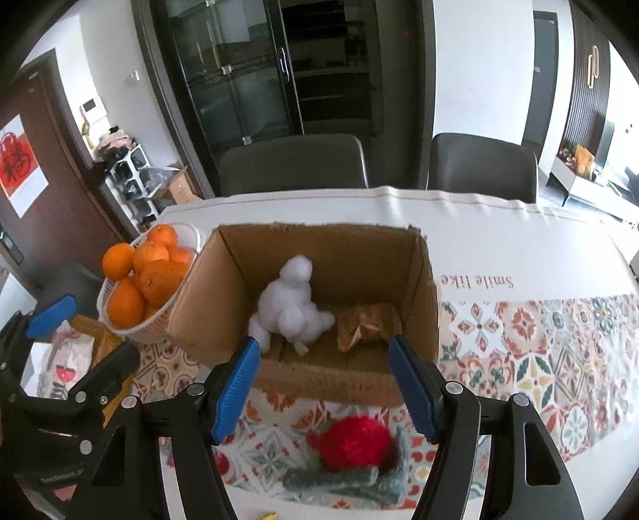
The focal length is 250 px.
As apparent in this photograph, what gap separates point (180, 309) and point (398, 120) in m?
1.54

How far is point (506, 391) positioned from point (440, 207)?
380 millimetres

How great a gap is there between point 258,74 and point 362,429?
1.53 meters

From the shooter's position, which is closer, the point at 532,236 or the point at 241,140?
the point at 532,236

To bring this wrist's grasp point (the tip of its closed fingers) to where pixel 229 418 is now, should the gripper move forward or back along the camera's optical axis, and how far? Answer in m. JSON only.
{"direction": "back", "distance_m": 0.056}

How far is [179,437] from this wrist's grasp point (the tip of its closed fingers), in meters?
0.09

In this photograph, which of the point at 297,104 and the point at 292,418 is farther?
the point at 297,104

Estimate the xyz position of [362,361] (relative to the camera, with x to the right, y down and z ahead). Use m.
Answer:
(0.050, 0.109, 0.297)

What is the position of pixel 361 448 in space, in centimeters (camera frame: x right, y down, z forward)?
(3.5, 16.1, 18.7)

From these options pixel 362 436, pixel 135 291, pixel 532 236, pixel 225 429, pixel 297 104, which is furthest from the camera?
pixel 297 104

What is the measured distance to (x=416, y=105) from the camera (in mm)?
1121

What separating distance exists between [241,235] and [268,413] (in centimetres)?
22.4

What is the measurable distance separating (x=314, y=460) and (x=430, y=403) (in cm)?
23.6

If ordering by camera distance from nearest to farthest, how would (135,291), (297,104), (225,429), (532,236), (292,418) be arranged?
(225,429), (292,418), (135,291), (532,236), (297,104)

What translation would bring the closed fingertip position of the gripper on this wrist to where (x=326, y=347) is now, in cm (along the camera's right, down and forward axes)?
(0.4, 5.7, 18.5)

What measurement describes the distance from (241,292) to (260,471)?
0.25 metres

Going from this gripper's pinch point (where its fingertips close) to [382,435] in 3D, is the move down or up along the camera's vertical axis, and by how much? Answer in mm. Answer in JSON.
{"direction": "down", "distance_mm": 122}

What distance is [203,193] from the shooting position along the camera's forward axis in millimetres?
1574

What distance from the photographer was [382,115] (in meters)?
1.24

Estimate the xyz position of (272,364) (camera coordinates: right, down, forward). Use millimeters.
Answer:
(-35, 62, 162)

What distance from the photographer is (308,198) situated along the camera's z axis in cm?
53.9

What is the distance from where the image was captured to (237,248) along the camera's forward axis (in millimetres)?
292

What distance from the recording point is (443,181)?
0.53 m

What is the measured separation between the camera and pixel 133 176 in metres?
1.21

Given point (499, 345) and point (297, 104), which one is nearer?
point (499, 345)

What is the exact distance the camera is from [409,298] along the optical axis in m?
0.27

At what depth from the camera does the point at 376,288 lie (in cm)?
30.4
